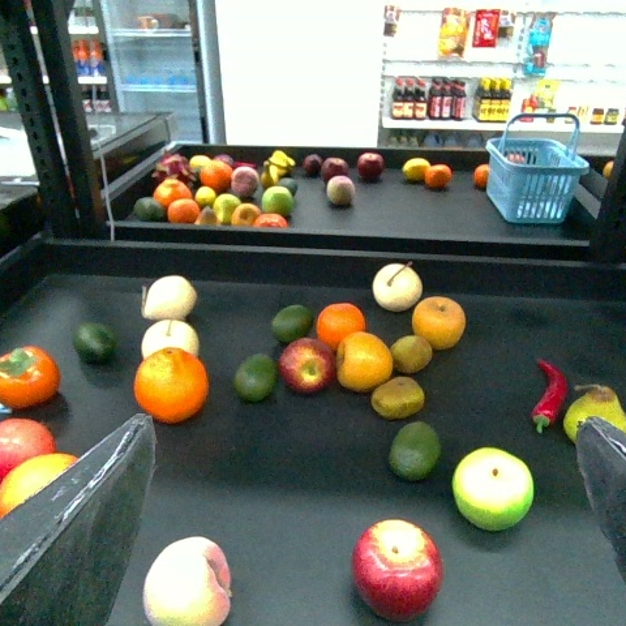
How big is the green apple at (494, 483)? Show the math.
Actual size: about 8.7 cm
Edges: (474, 525), (510, 452)
Apparent size = sqrt((510 - 474)^2 + (525 - 452)^2) = 81 px
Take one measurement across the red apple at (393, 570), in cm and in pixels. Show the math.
Actual size: about 8.0 cm
Edges: (352, 570), (442, 570)
Apparent size = 442 - 352 = 90 px
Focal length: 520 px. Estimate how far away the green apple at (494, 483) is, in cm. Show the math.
Depth = focal length * actual size / apparent size = 520 * 8.7 / 81 = 55.9 cm
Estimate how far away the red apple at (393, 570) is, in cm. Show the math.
Depth = focal length * actual size / apparent size = 520 * 8.0 / 90 = 46.2 cm
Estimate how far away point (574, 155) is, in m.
1.46
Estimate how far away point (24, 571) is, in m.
0.06
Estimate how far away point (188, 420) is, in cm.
69.8
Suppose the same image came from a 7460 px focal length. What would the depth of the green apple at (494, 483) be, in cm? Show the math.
Depth = focal length * actual size / apparent size = 7460 * 8.7 / 81 = 801.3 cm
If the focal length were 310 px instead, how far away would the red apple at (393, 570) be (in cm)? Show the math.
Depth = focal length * actual size / apparent size = 310 * 8.0 / 90 = 27.6 cm
